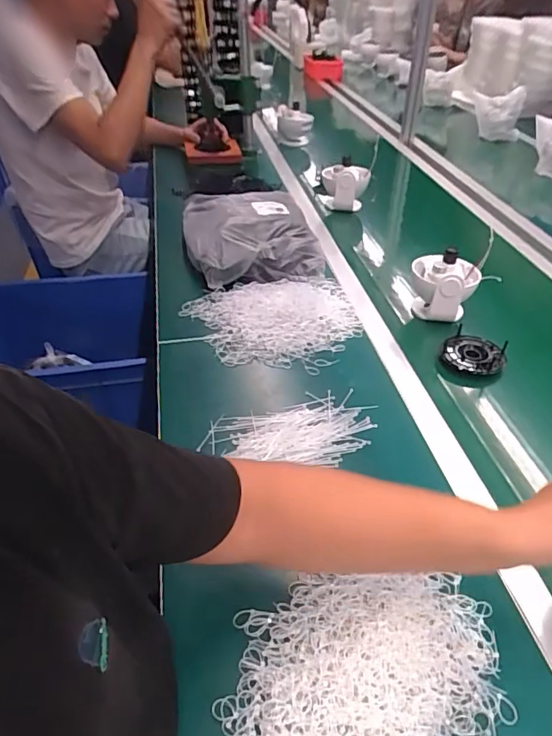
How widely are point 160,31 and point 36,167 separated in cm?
41.5

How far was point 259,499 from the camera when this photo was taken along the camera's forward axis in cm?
37.5

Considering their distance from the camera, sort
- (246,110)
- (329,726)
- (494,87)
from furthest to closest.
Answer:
1. (494,87)
2. (246,110)
3. (329,726)

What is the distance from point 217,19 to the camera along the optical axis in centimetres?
152.9

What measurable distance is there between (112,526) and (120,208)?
1.319 meters

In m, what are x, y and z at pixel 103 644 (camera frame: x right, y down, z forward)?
(-0.100, 0.160, 0.264)

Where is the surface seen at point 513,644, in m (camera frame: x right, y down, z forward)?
(0.221, 0.256, 0.401)

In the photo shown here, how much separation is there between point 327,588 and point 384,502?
0.455 ft

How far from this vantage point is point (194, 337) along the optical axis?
0.814 metres

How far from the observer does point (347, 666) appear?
0.366m

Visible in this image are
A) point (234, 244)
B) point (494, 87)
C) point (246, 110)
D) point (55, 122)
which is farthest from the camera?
point (494, 87)

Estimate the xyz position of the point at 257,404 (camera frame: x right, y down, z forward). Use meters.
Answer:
(-0.025, 0.055, 0.681)

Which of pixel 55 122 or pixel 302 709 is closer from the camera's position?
pixel 302 709

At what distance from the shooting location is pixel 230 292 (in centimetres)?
91.7

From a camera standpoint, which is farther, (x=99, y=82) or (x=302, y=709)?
(x=99, y=82)

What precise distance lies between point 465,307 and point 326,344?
10.50 inches

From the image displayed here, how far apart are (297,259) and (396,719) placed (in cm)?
77.6

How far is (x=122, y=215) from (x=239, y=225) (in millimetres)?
606

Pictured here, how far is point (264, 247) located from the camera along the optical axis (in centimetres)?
94.5

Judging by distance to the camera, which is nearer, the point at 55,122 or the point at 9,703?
the point at 9,703

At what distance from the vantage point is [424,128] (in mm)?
2240

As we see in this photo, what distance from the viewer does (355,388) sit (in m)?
0.700

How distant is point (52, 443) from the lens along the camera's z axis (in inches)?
9.79
